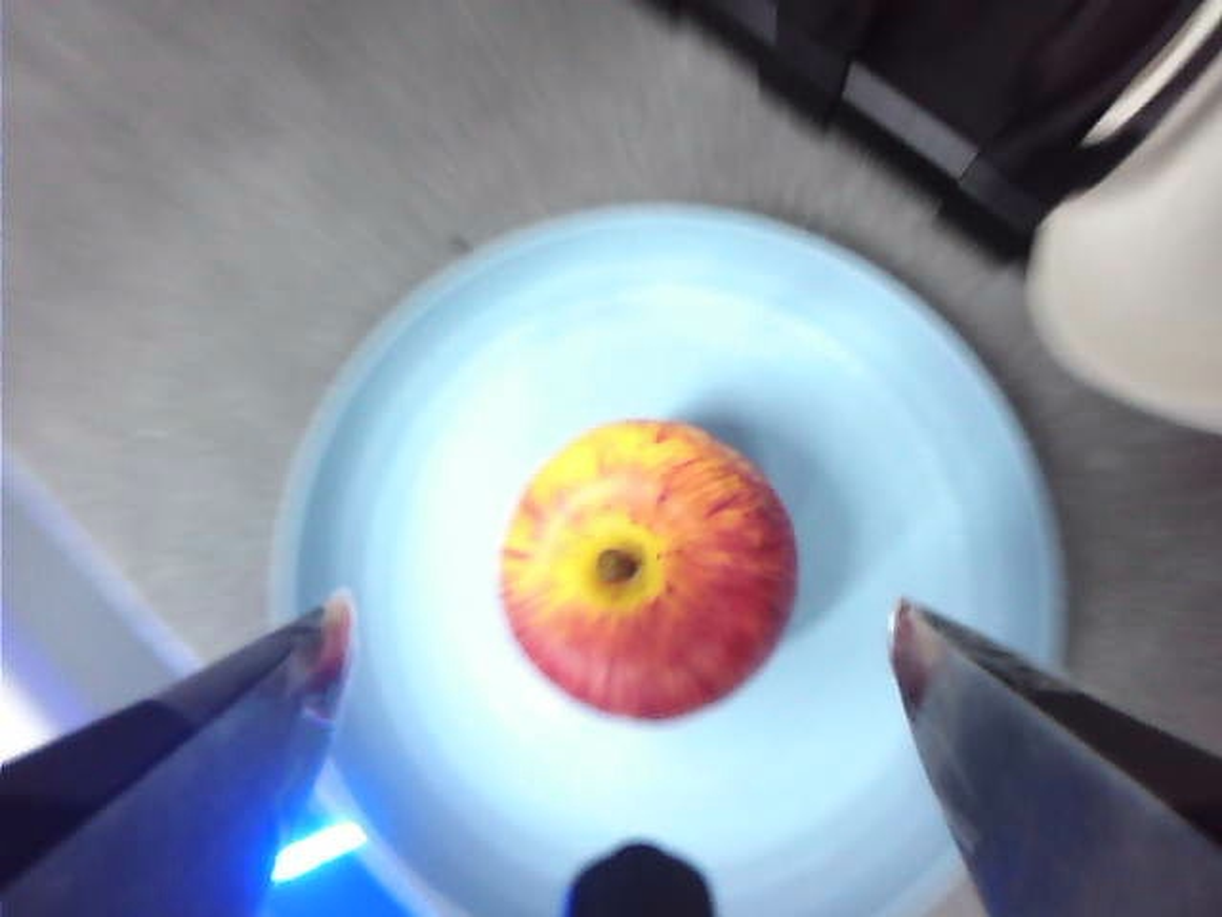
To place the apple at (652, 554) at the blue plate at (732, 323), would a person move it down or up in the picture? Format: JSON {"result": "up"}
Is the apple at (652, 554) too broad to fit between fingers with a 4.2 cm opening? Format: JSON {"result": true}
